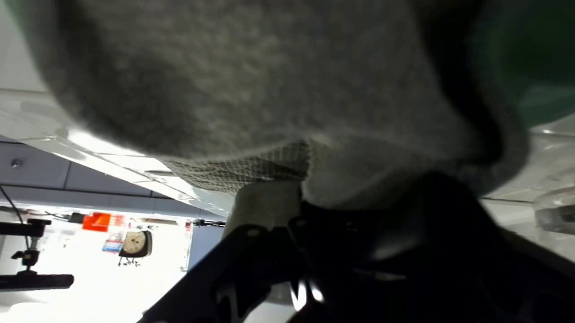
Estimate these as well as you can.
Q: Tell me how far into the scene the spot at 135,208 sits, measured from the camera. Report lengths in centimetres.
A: 111.0 centimetres.
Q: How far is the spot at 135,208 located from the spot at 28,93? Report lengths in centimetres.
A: 105.8 centimetres.
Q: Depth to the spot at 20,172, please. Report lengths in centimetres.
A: 114.1 centimetres.
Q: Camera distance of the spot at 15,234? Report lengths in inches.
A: 27.0 inches.
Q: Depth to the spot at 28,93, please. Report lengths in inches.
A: 5.9 inches.
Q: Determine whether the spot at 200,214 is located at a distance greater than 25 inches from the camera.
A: Yes.
